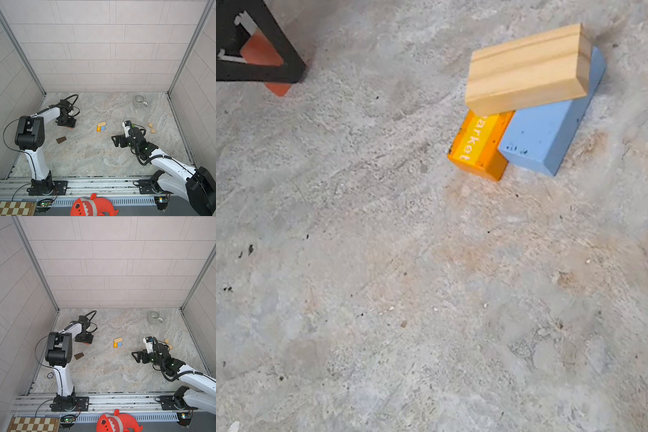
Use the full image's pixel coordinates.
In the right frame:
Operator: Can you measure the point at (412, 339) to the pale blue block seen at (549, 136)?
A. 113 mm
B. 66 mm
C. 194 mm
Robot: A
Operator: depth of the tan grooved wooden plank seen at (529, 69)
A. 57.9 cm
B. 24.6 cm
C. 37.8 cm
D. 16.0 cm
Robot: B
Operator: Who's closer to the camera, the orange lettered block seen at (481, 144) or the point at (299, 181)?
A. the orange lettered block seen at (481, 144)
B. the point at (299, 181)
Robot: A
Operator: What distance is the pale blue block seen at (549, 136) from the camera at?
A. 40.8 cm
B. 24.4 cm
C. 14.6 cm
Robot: B
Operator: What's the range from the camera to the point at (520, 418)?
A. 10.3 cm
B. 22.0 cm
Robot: B
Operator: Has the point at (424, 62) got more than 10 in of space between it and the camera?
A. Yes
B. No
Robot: A
